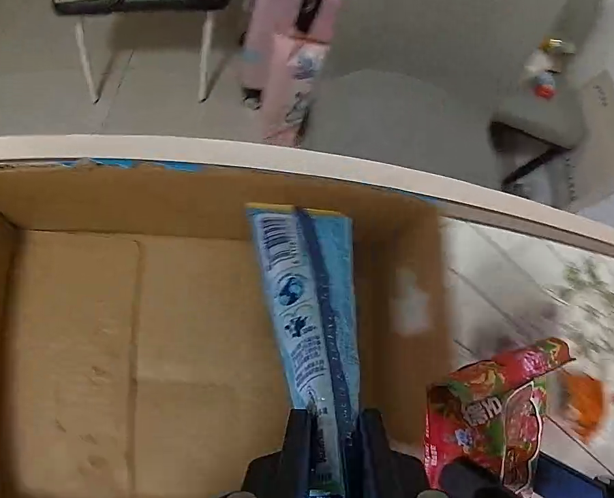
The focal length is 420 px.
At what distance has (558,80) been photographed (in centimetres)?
97.6

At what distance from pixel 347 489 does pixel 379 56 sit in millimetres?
798

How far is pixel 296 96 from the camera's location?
3.205 ft

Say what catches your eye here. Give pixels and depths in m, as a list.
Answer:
- red packet [491,405]: 0.126 m
- open cardboard box [76,364]: 0.276 m
- long blue packet [311,311]: 0.130 m
- pink case [287,52]: 0.853 m

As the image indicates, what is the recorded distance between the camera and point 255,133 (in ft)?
3.859

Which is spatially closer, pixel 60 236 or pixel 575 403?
pixel 60 236

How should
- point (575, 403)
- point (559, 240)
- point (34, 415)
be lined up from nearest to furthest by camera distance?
point (34, 415), point (575, 403), point (559, 240)

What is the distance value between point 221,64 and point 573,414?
1.285 metres

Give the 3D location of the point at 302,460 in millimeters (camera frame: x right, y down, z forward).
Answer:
(-1, 49, 88)

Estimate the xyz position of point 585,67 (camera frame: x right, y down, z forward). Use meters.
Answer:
(0.796, -0.578, 0.953)

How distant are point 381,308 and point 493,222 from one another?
0.557 ft

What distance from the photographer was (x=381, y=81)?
0.791 meters

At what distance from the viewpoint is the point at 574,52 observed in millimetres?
970

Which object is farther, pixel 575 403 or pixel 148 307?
pixel 575 403

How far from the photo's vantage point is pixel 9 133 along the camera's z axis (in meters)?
1.009

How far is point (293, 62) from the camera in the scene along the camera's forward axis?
2.851ft

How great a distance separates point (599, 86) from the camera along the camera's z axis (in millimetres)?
904

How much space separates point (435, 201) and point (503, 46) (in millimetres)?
514
